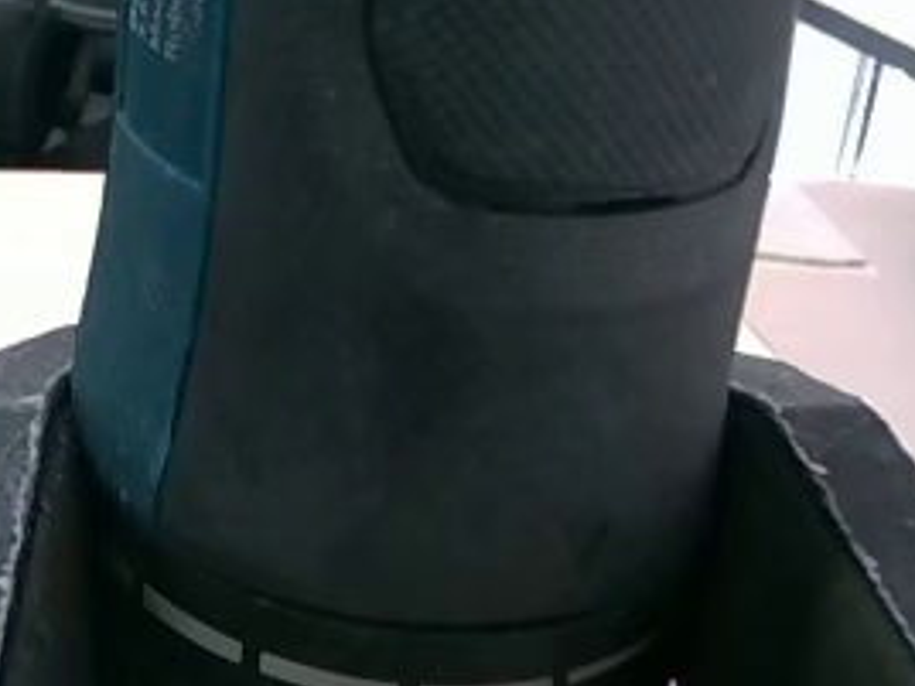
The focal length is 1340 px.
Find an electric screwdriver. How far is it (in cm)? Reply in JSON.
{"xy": [459, 8], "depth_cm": 5.9}
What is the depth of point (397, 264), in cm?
6.2
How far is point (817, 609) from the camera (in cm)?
6.7
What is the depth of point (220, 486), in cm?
6.9
